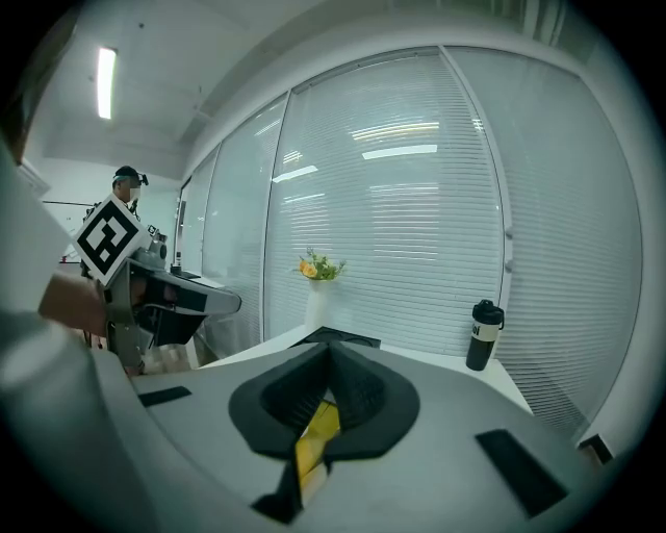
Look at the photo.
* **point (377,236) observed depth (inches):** 22.9
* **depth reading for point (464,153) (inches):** 16.4
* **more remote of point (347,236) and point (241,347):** point (241,347)
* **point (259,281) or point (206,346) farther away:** point (206,346)
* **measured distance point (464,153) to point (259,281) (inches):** 45.1
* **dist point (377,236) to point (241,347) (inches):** 47.1
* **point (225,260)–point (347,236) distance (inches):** 39.3
